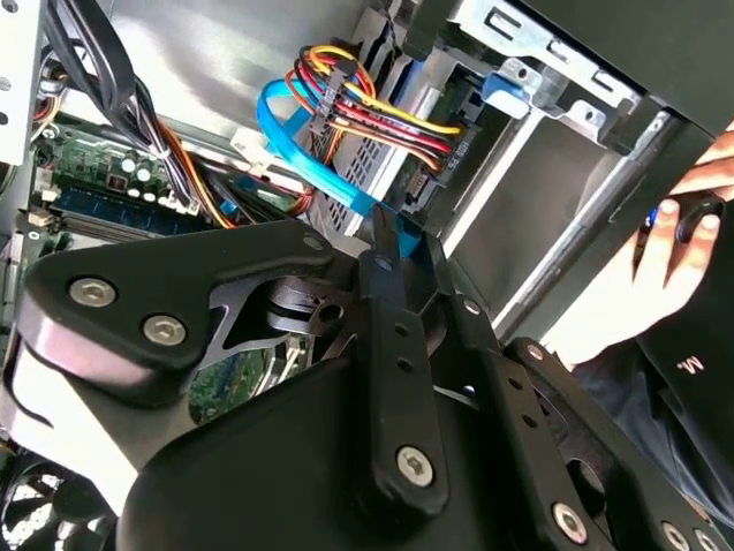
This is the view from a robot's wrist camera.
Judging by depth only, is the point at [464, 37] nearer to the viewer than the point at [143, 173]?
Yes.
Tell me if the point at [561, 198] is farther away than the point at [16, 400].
Yes.
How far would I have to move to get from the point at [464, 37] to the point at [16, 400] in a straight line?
16.5 cm.
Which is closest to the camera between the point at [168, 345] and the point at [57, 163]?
The point at [168, 345].
